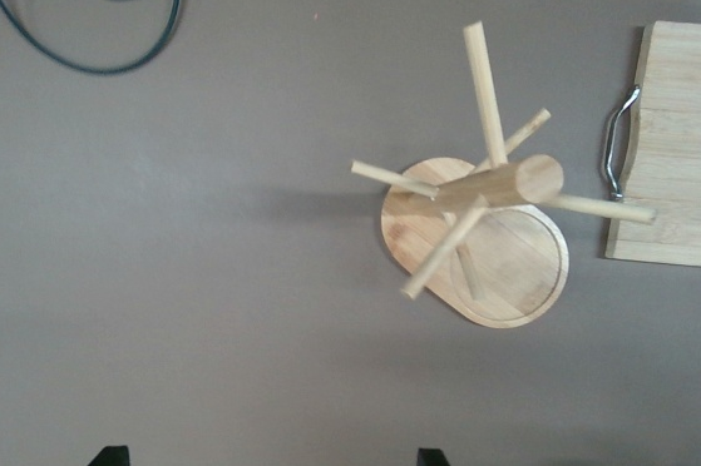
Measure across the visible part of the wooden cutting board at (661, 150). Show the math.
Physical span ≈ 23.9 cm
Endpoints: (653, 261), (672, 22)
Span in the image = √((672 - 653)² + (261 - 22)²) = 240 px
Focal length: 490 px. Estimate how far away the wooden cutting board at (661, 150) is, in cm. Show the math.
Depth = focal length × physical span / span in the image = 490 × 23.9 / 240 = 48.8 cm
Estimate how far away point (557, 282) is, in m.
0.528
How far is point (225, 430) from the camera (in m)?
0.570
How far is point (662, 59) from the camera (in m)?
0.489
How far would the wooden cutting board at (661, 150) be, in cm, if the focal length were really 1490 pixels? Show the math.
Depth = focal length × physical span / span in the image = 1490 × 23.9 / 240 = 148.4 cm
